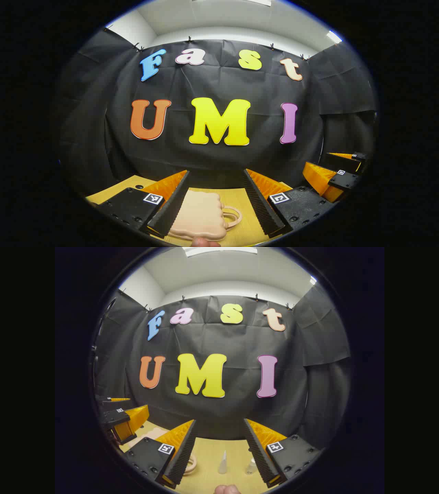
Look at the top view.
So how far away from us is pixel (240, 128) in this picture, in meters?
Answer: 0.60m.
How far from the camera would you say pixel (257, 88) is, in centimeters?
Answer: 61cm.
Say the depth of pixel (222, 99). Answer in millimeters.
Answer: 599mm.
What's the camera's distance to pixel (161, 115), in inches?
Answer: 23in.
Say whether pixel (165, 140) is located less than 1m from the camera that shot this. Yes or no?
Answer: Yes.
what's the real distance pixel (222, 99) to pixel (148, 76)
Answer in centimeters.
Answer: 57cm.
